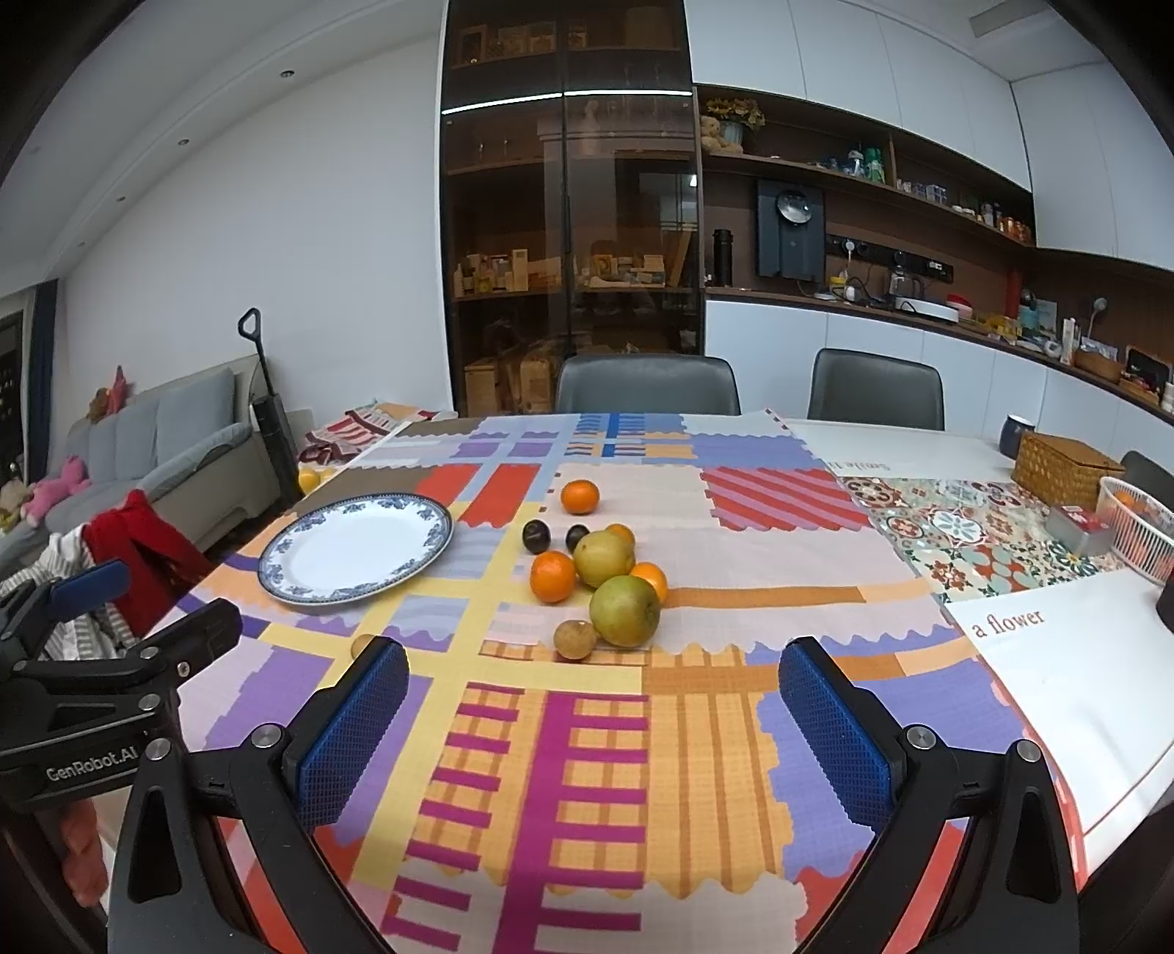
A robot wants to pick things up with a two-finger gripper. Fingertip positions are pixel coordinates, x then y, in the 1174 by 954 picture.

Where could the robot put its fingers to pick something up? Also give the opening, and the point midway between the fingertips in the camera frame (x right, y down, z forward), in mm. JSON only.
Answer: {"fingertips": [[359, 572], [359, 621]], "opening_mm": 74, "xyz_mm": [-205, 77, 351]}

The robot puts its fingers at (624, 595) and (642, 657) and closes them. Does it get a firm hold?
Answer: Yes

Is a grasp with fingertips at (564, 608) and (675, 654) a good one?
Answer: Yes

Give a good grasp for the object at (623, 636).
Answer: [[583, 599], [643, 662]]

